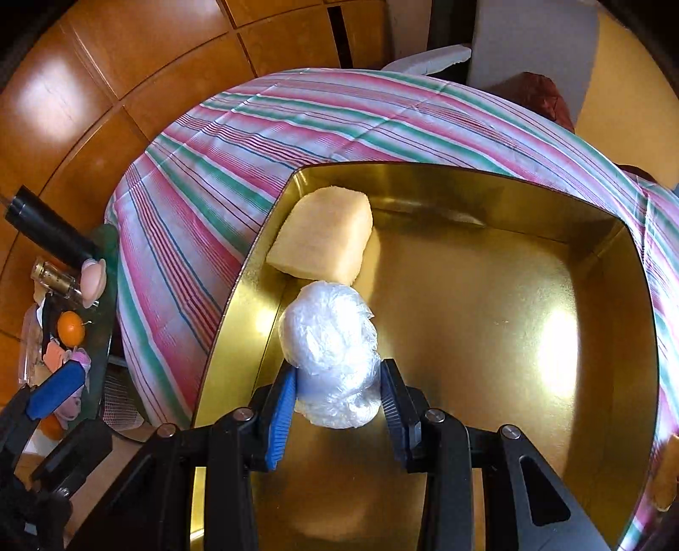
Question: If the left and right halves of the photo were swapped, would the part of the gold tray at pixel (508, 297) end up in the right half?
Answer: no

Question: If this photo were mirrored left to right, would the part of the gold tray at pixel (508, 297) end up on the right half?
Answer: no

